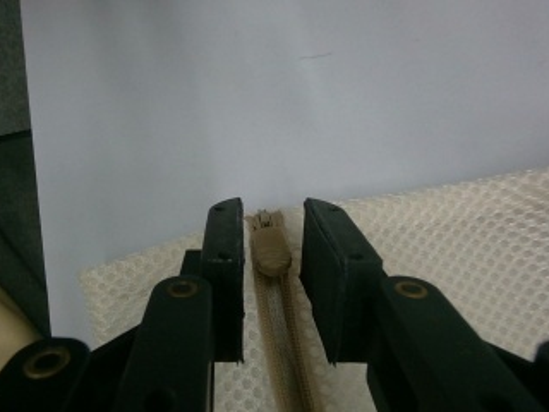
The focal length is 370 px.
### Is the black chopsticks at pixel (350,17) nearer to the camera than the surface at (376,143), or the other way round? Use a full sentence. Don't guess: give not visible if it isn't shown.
not visible

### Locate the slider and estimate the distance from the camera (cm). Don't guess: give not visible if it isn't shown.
(271,249), 9.9 centimetres

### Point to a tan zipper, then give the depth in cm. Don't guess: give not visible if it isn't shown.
(282,327), 10.1 centimetres

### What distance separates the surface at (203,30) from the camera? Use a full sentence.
The surface at (203,30) has a depth from the camera of 15.0 centimetres.

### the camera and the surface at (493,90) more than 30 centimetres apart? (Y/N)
N

